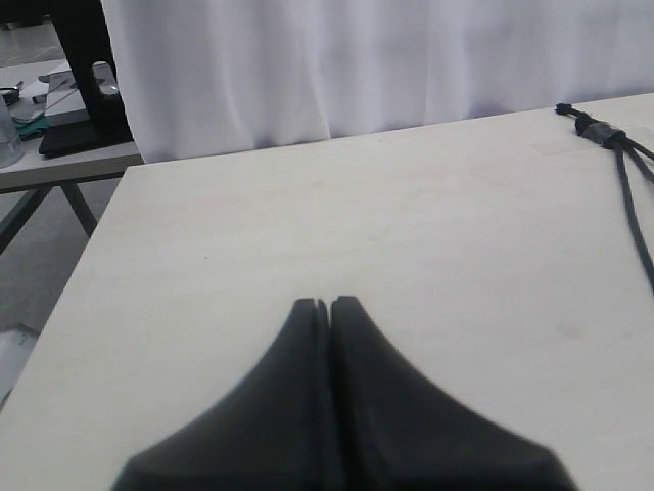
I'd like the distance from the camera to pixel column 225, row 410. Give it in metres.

Pixel column 225, row 410 sits about 0.070 m away.

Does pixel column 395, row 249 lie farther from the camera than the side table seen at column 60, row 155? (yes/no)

No.

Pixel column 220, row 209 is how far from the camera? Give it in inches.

Around 21.9 in.

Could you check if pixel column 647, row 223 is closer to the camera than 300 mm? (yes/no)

No.

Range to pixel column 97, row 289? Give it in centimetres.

About 45.5 cm from the camera.

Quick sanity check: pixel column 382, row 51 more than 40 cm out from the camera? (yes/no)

Yes.

